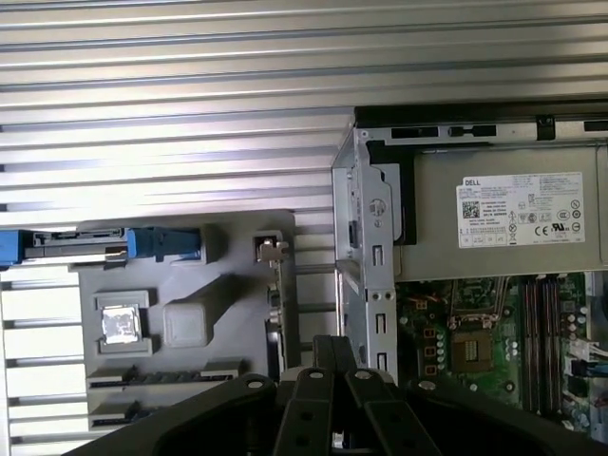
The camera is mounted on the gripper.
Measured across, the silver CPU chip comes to 4 cm.
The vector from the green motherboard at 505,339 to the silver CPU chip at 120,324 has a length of 38 cm.
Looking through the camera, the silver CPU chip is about 36 cm away.
